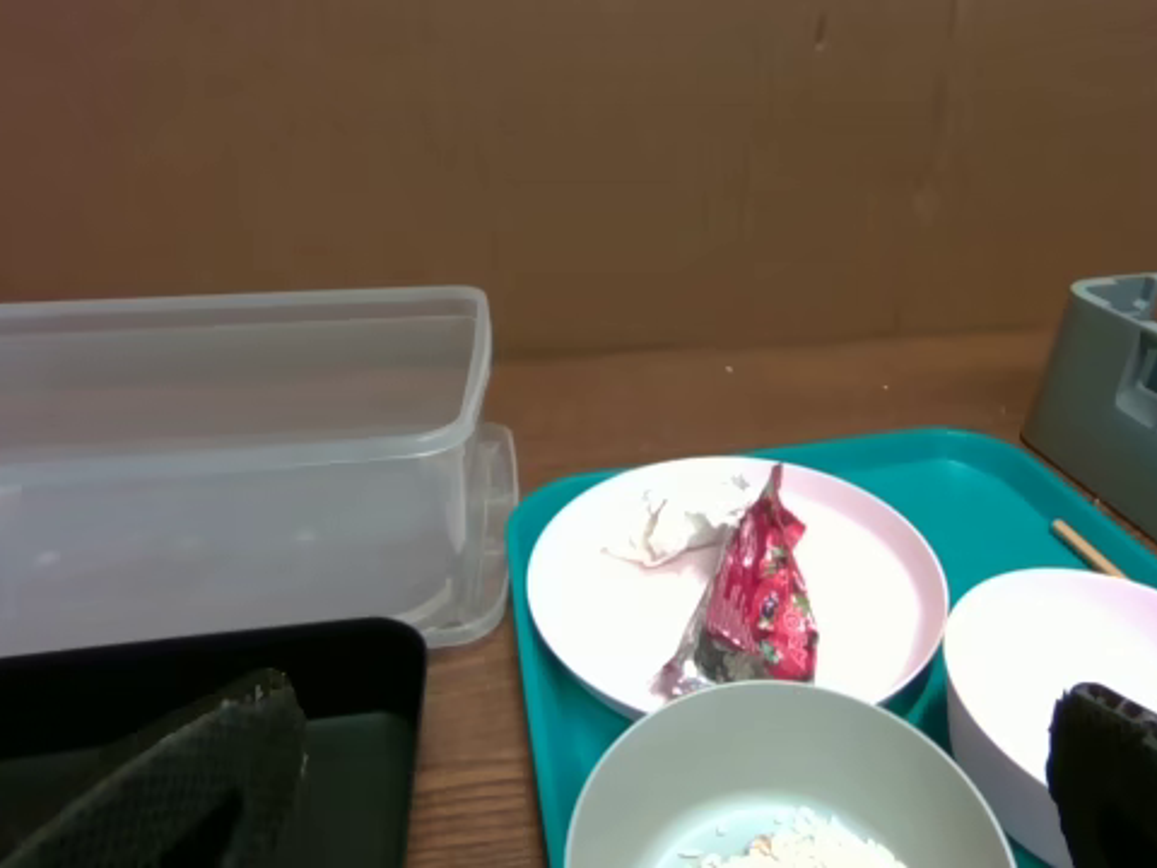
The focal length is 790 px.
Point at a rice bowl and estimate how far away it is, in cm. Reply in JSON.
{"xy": [748, 772], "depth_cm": 26.7}
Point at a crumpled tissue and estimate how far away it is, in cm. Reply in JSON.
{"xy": [666, 524], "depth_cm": 37.4}
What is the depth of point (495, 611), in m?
0.348
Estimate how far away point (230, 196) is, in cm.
52.3
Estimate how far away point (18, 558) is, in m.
0.286
